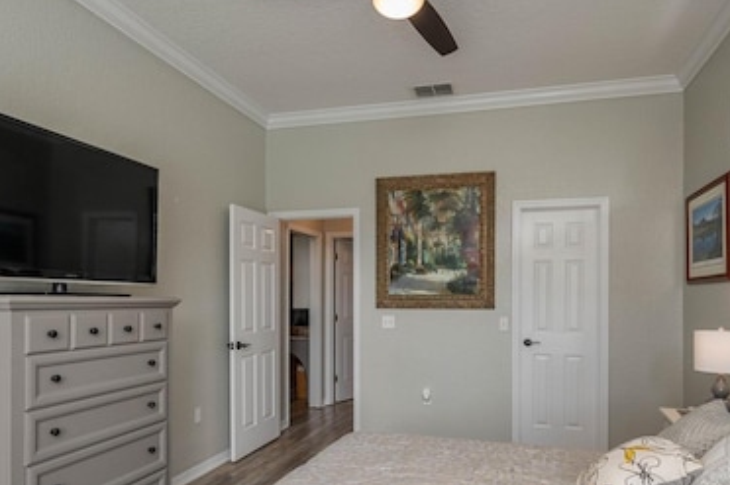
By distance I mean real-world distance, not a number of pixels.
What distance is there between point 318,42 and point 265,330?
88.7 inches

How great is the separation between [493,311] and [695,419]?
2219mm

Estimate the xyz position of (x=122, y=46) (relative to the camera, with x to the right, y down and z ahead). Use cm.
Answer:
(-139, -111, 313)

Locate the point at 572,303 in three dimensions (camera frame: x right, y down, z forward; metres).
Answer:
(1.64, 0.49, 3.82)

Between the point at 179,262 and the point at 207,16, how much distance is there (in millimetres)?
1509

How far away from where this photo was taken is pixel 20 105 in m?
2.48

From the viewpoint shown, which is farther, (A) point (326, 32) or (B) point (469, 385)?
(B) point (469, 385)

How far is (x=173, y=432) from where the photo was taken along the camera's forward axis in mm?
3194

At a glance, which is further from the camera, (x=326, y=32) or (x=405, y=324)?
(x=405, y=324)

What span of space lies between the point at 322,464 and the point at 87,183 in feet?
5.53

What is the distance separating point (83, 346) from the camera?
6.77 ft

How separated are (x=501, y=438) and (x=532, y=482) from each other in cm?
220

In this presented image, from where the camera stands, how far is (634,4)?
113 inches

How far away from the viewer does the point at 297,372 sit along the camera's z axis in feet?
19.8

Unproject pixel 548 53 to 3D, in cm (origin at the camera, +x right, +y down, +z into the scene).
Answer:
(122, -122, 342)

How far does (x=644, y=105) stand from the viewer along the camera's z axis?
150 inches

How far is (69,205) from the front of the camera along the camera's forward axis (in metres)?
2.34

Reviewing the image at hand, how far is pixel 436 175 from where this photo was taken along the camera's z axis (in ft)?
13.8

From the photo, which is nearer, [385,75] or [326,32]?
[326,32]

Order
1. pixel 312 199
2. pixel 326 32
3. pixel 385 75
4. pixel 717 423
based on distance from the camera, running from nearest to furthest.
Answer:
1. pixel 717 423
2. pixel 326 32
3. pixel 385 75
4. pixel 312 199

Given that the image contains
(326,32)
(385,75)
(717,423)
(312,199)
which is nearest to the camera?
(717,423)

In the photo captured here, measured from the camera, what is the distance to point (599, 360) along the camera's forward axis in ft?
12.1

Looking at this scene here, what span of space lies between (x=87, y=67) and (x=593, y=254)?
3556mm
